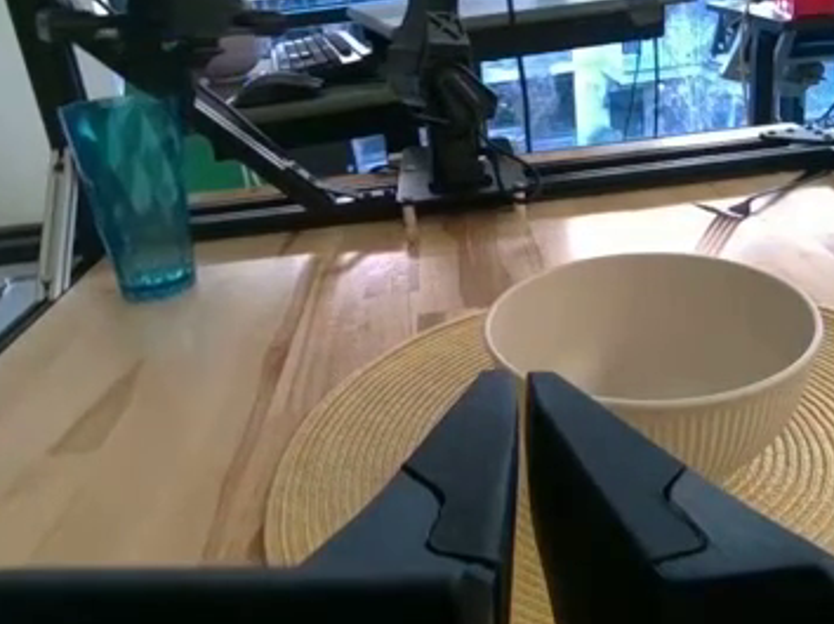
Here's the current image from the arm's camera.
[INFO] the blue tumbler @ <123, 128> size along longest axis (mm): 166
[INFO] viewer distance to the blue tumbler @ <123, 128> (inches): 23
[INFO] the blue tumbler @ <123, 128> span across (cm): 8
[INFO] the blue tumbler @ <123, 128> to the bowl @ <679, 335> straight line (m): 0.45
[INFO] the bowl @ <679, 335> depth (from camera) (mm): 393
